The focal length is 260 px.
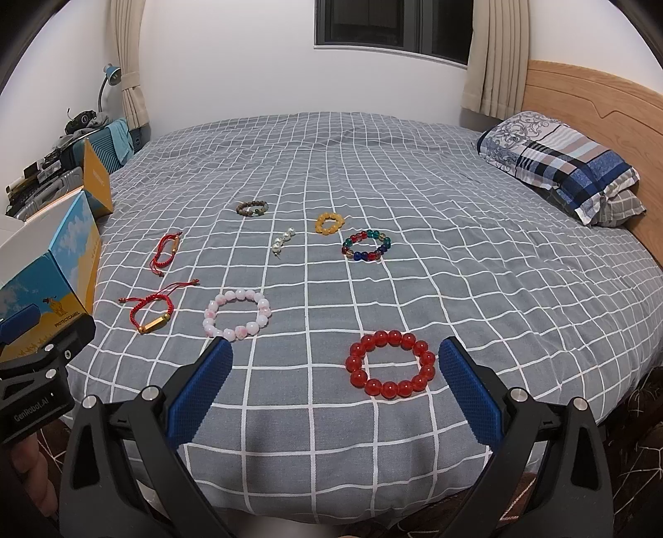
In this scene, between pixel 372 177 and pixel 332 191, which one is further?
pixel 372 177

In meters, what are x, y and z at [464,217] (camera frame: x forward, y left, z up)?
(0.409, -0.222, 0.093)

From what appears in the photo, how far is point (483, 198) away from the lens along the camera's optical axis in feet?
1.649

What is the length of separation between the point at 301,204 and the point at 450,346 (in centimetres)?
38.5

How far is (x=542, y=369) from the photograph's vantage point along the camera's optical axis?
17.7cm

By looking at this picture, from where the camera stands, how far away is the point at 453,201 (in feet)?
1.525

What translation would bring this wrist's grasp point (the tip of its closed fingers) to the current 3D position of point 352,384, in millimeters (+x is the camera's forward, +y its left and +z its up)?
(61, -10, -55)

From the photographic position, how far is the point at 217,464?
128mm

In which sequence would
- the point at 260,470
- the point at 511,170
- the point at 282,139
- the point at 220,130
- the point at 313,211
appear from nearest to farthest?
the point at 260,470
the point at 313,211
the point at 511,170
the point at 282,139
the point at 220,130

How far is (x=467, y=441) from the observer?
14.6 centimetres

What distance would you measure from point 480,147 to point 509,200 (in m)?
0.520

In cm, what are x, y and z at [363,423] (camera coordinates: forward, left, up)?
(16.4, -1.8, -11.4)

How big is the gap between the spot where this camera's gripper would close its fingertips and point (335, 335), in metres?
0.100

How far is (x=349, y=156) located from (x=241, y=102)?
0.743m

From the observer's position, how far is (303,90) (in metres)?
1.000

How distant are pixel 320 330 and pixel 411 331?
0.087 m

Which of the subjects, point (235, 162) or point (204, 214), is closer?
point (204, 214)

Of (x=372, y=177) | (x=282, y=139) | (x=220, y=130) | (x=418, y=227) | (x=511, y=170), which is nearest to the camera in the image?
(x=418, y=227)

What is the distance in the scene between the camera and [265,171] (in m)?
0.623

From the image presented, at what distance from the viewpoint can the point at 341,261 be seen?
31.6cm

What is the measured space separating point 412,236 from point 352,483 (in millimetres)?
322

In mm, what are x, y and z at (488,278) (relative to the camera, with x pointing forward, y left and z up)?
(296, -197, -11)

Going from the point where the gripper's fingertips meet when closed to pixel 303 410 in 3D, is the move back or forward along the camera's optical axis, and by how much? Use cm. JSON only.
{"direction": "forward", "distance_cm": 3.7}

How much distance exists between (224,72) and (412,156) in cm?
101.3

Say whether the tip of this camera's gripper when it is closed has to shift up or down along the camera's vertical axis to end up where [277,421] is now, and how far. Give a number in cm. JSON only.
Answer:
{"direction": "down", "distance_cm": 7.4}

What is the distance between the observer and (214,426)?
0.490ft

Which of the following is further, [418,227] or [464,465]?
[418,227]
